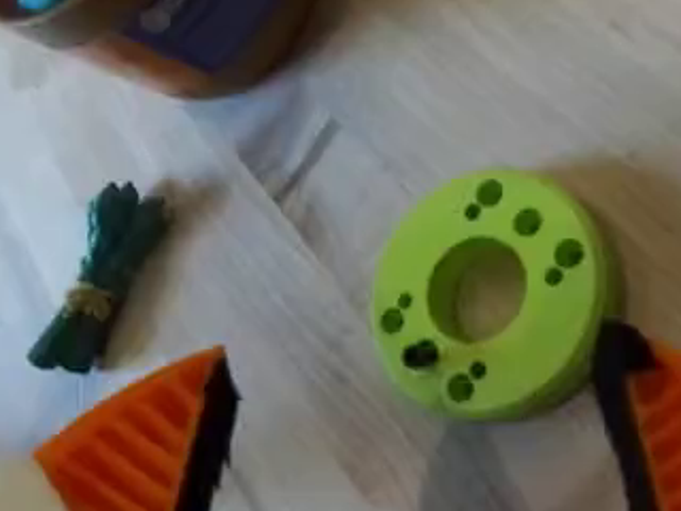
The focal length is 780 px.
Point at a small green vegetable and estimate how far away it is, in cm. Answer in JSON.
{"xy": [96, 275], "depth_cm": 39.3}
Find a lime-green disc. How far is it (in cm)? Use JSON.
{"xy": [543, 316], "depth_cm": 26.5}
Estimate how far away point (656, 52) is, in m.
0.291
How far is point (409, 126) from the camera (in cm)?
34.2
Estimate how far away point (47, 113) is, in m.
0.491
